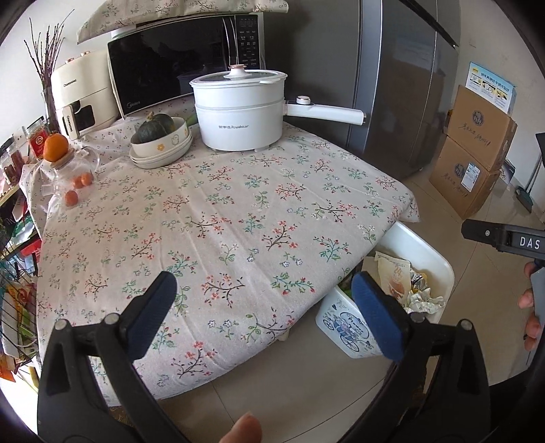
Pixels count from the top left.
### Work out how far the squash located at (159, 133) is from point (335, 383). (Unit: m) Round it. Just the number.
0.74

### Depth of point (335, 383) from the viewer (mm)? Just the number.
369

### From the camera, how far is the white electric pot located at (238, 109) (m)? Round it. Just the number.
0.39

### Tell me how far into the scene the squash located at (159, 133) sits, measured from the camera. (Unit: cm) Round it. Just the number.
42

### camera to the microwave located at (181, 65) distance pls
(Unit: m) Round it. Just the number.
0.45

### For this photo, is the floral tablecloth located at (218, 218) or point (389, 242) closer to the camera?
floral tablecloth located at (218, 218)

